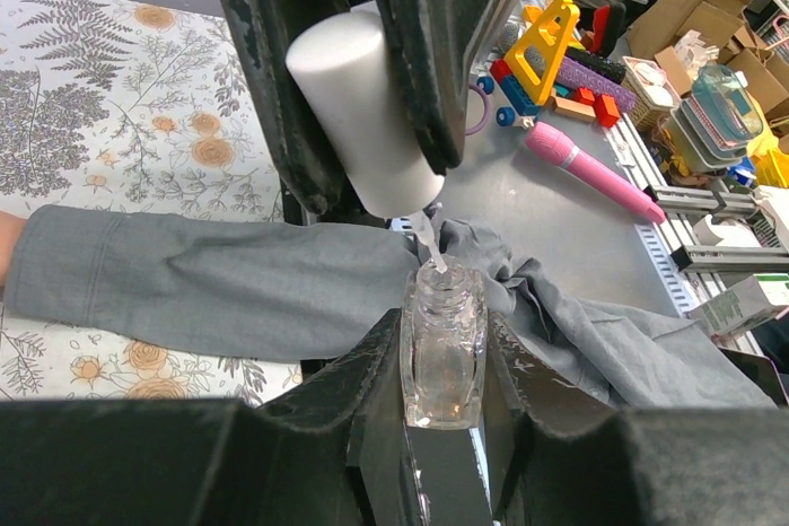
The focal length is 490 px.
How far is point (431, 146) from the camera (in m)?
0.070
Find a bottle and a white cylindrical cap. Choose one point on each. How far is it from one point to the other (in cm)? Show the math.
Bottle: at (446, 308), depth: about 11.7 cm
White cylindrical cap: at (336, 58), depth: about 6.5 cm
Difference in the image plane: about 4.1 cm
Depth difference = 11.7 - 6.5 = 5.2 cm
Distance = sqrt(difference in the image plane^2 + depth difference^2) = sqrt(4.1^2 + 5.2^2) = 6.6 cm
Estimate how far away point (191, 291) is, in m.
0.388
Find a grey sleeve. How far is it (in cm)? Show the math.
Location: (273, 291)
Opposite edges: (206, 353), (214, 223)
Size in pixels = sqrt((214 - 206)^2 + (353 - 223)^2) = 130 px
True size: about 10.6 cm
Distance = focal length * true size / size in pixels = 490 * 10.6 / 130 = 40.0 cm
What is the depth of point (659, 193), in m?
0.733
